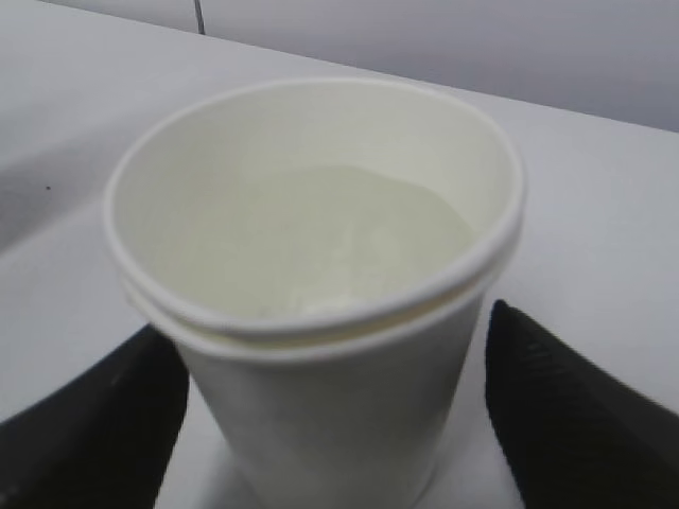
In the actual world, point (653, 60) is how far from point (34, 188)? Use mm. 321 mm.
In the actual world, point (594, 454) is how far from point (80, 438)? Use mm. 73 mm.
In the actual world, point (447, 40) is how far from point (631, 138)? Use mm. 133 mm.
How far back from the lens is point (447, 40)? Use mm. 336 mm.
What depth does the camera see point (96, 388) at? Use mm. 85 mm.
